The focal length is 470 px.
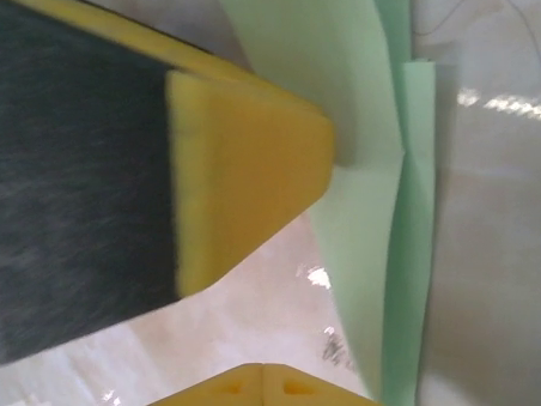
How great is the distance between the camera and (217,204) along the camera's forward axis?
0.070 meters

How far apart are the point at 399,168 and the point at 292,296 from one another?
4.4 cm

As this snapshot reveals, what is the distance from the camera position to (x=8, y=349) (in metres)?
0.064

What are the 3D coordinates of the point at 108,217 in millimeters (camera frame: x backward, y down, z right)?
(-64, 2, -22)

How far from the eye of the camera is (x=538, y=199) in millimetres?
82

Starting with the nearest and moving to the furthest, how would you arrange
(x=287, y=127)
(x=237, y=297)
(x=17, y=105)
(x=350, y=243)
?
(x=17, y=105) → (x=287, y=127) → (x=350, y=243) → (x=237, y=297)

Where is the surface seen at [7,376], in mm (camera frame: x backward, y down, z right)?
(-266, 100, -152)

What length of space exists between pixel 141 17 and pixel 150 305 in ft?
0.334

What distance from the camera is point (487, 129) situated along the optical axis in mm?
85

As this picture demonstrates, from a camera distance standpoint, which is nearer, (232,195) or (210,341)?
(232,195)

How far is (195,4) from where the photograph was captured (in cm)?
12.5

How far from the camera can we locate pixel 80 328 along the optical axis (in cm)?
6.7

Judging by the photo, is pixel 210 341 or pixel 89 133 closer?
pixel 89 133

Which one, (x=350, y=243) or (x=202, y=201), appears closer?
(x=202, y=201)

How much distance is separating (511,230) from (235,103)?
2.15 inches

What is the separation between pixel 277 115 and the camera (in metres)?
0.079

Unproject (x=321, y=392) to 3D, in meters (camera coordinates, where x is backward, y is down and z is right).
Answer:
(-0.076, 0.031, 0.008)

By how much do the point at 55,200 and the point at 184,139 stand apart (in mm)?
19

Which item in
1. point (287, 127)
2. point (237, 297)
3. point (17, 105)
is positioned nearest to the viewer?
point (17, 105)

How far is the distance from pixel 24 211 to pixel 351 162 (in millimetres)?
66

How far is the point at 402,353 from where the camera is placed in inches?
4.03

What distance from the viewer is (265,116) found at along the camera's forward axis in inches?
2.99

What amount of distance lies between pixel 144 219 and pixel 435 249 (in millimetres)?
59
